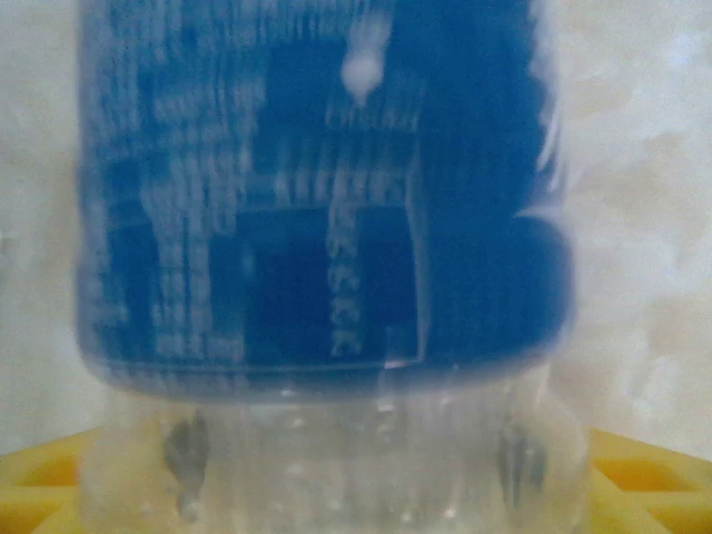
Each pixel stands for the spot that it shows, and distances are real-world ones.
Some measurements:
distance from pixel (644, 359) to pixel (31, 19)	163 millimeters
pixel (652, 257) range from camera	97 millimeters
camera-to-pixel (21, 53) distance	104 millimeters
pixel (644, 359) camera depth	96 millimeters
